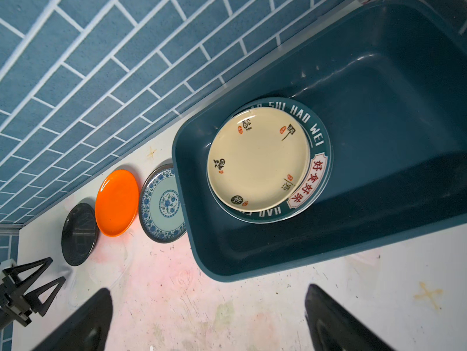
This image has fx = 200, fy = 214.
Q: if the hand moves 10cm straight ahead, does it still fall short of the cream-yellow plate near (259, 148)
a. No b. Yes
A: b.
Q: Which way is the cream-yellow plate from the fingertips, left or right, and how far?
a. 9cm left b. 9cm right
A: b.
